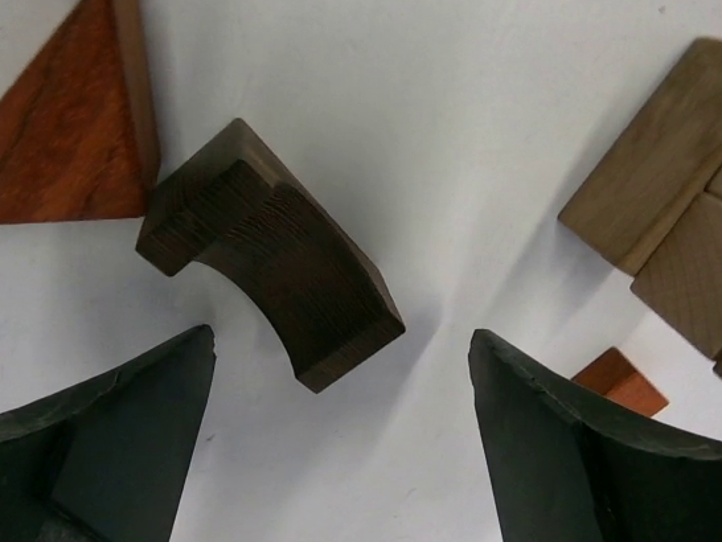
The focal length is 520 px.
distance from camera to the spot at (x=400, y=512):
8.8 in
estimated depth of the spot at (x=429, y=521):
9.1 in
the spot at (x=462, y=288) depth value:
6.5 in
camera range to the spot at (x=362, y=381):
7.0 in
